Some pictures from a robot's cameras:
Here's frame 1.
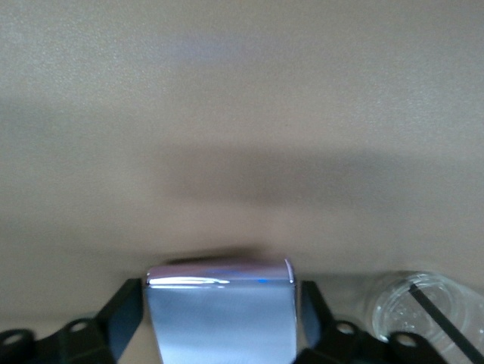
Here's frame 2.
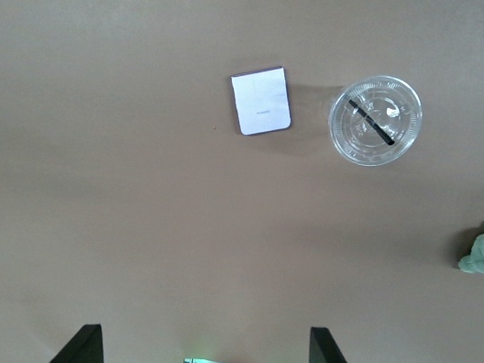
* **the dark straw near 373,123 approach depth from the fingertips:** 23.9 cm
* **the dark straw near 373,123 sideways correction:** 16.7 cm right
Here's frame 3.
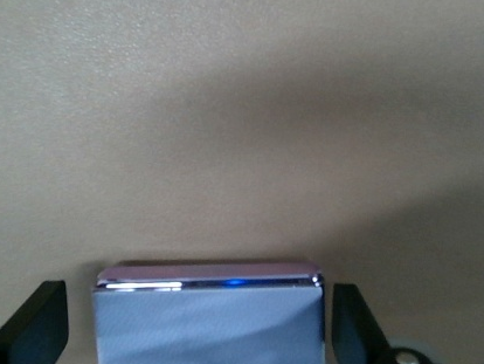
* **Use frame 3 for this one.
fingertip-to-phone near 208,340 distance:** 2.1 cm
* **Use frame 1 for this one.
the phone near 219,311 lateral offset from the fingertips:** 0.1 cm left
